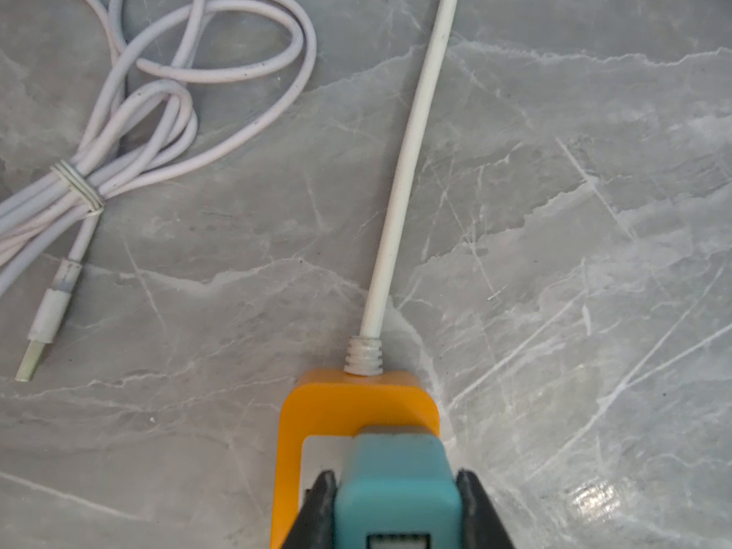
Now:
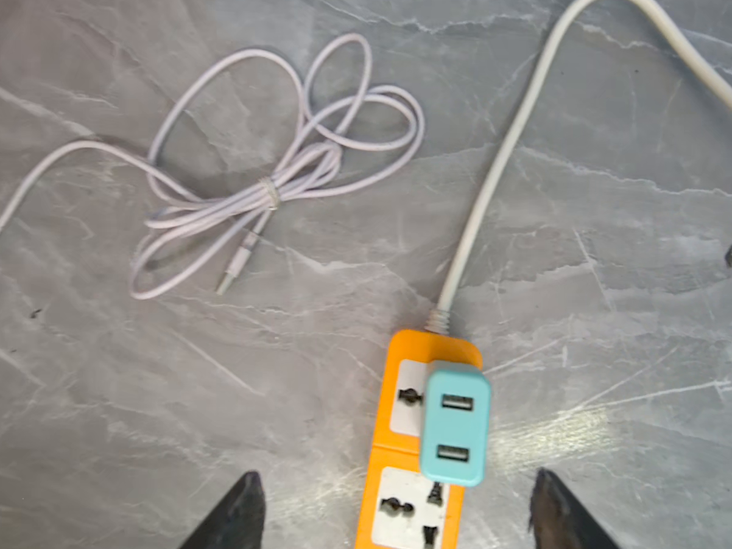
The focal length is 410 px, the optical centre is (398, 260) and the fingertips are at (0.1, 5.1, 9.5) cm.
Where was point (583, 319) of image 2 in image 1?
[599, 261]
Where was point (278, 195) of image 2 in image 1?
[93, 189]
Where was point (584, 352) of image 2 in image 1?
[611, 307]
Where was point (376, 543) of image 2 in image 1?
out of view
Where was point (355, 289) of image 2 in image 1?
[264, 307]
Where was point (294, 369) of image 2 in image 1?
[192, 459]
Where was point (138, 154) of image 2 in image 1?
out of view
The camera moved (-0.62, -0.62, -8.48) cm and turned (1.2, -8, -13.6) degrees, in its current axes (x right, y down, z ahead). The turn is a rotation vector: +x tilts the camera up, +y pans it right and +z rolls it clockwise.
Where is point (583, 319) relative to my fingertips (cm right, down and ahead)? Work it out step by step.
In image 1: (599, 261)
Lens distortion: small
With the camera's turn undone = (599, 261) rotated by (-1.2, 8, 13.6) degrees = (668, 328)
Parallax in x = 668 − 583 = 85 px
Pixels from centre = 668 − 398 = 270 px
Depth = (focal length × move right − pixels from centre × move ahead) / parallax = (410 × (-0.62) − 270 × (-8.48)) / 85 = (-254.2 − (-2289.6)) / 85 = 2035.4 / 85 = 23.9 cm
Right of the camera ≈ 10.9 cm
Down from the camera ≈ 3.2 cm
Offset = (right, down, depth) − fingertips = (10.9, 3.2, 23.9) − (0.1, 5.1, 9.5) = (10.8, -1.9, 14.4) cm
Between the fingers? no
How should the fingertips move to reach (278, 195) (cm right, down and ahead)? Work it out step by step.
In image 1: (93, 189)
Lens distortion: small
With the camera's turn undone = (93, 189) rotated by (-1.2, 8, 13.6) degrees = (196, 146)
Parallax in x = 196 − 278 = -82 px
Pixels from centre = 196 − 398 = -202 px
Depth = (focal length × move right − pixels from centre × move ahead) / parallax = (410 × (-0.62) − (-202) × (-8.48)) / (-82) = (-254.2 − 1712.96) / (-82) = -1967.16 / (-82) = 24.0 cm
Right of the camera ≈ -7.0 cm
Down from the camera ≈ -3.5 cm
Offset = (right, down, depth) − fingertips = (-7.0, -3.5, 24.0) − (0.1, 5.1, 9.5) = (-7.1, -8.6, 14.5) cm
Between the fingers? no
